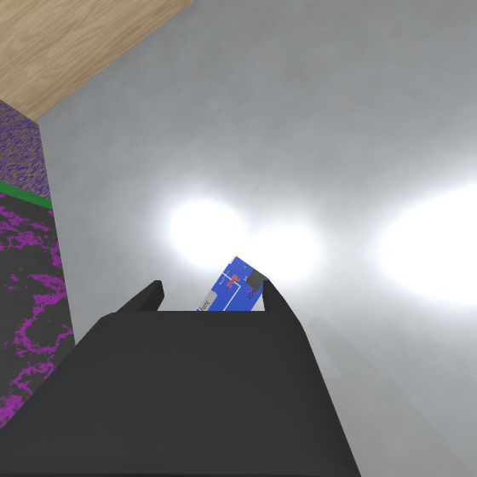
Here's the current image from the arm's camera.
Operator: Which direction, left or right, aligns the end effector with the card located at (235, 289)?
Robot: right
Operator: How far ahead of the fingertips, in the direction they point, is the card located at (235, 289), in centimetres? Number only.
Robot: 5.7
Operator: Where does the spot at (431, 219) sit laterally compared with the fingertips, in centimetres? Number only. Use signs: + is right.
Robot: 22.3
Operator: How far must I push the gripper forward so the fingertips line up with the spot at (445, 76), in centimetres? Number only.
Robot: 16.9
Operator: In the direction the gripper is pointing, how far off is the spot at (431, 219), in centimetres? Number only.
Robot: 6.3
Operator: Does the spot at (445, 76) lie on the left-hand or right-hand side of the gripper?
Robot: right
